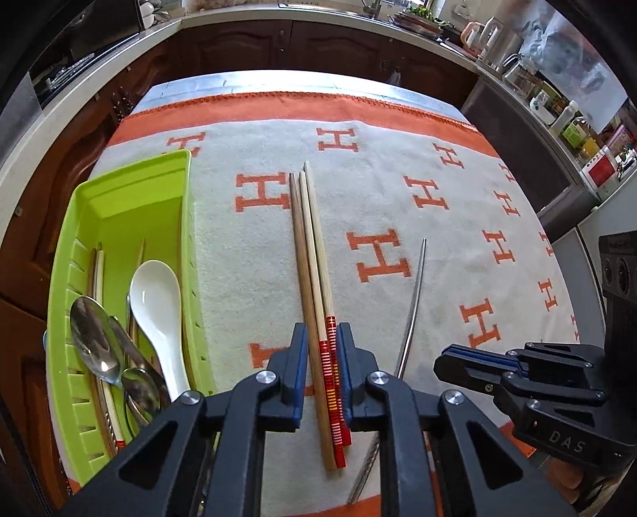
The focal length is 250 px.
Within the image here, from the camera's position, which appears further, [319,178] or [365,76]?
[365,76]

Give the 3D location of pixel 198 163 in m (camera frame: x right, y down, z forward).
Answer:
(-0.118, -0.105, 0.206)

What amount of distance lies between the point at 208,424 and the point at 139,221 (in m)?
0.183

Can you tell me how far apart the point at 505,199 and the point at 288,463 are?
42.1cm

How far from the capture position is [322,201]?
209 millimetres

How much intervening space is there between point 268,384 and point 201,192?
0.594 ft

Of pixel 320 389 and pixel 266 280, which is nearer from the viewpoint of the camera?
pixel 320 389

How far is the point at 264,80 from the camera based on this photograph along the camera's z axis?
0.308 m

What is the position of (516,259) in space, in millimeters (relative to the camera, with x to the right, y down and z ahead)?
(253, -13, 234)

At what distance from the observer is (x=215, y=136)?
22.5 cm

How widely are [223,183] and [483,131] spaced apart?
97.6 centimetres

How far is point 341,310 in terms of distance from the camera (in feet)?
0.561

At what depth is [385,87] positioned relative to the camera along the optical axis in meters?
0.375

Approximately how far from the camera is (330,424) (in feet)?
0.437

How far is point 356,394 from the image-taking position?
74mm

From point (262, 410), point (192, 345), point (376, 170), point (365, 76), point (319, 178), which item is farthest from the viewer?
point (365, 76)

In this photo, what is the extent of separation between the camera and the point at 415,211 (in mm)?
225
